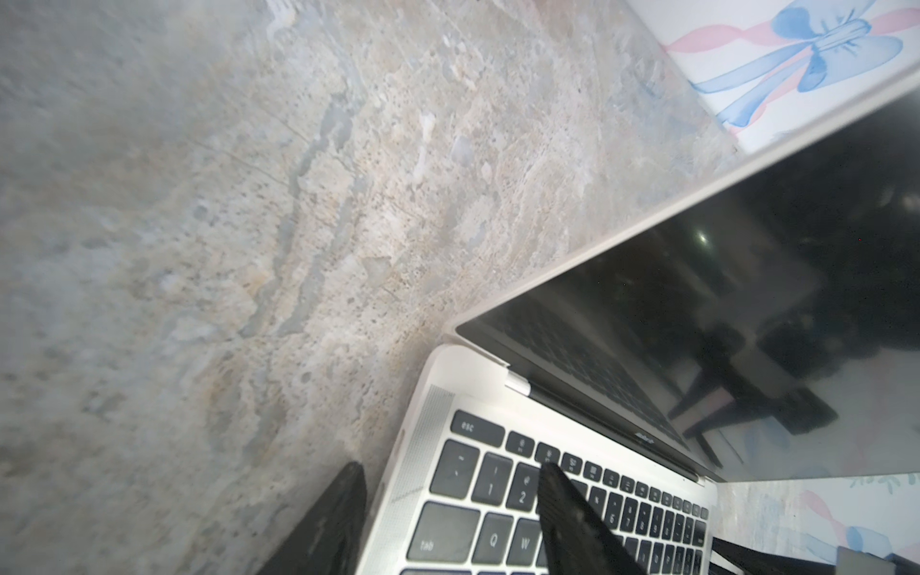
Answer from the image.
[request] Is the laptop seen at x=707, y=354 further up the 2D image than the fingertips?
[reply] yes
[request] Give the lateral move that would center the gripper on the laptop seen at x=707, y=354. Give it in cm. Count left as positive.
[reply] -8.2
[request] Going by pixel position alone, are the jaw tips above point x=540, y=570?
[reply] yes
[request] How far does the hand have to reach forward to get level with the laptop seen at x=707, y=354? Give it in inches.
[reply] 0.8
